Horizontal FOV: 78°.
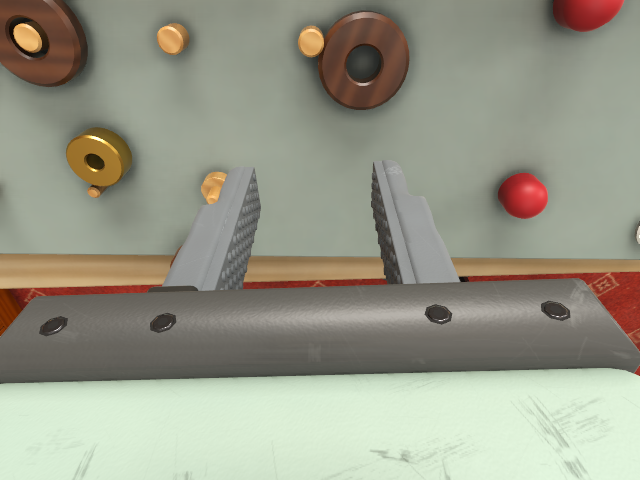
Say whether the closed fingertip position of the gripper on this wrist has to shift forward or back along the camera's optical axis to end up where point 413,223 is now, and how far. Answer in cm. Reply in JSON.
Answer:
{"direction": "back", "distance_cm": 4.5}

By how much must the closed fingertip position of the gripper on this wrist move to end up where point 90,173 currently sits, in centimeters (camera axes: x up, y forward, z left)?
(1.4, 5.6, 12.4)

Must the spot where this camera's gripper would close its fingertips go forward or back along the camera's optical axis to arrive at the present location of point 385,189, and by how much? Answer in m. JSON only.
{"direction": "back", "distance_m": 0.026}

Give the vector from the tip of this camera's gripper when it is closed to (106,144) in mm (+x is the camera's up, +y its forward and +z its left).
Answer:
(28, 46, 110)

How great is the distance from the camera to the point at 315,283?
4.475ft

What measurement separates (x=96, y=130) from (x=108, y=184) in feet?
0.096

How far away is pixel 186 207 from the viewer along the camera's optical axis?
0.247 m

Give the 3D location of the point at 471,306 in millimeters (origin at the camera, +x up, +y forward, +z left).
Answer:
(-12, 73, -28)

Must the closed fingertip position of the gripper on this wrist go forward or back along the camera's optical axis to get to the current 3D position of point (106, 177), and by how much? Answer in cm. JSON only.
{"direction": "forward", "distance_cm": 5.7}

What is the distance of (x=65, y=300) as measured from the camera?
79 millimetres

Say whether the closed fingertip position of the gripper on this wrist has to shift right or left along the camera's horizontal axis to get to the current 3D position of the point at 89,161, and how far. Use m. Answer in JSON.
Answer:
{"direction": "left", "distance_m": 0.125}

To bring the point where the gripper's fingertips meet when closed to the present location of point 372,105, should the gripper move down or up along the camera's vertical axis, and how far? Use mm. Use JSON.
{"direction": "up", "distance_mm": 46}

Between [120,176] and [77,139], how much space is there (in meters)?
0.027

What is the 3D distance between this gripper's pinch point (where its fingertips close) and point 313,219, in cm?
9.1

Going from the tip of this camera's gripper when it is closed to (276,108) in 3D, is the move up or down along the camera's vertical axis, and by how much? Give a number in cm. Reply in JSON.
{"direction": "up", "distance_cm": 4.8}

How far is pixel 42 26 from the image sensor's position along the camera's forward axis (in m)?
0.179

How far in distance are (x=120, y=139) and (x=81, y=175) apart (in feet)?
0.096

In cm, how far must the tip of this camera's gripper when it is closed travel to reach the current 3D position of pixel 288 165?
7.4

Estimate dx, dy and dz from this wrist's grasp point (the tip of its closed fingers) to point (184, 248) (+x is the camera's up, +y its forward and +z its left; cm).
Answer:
(-2.5, -4.9, 3.7)

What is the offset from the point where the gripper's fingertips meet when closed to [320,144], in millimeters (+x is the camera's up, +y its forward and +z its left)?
(32, 61, -2)
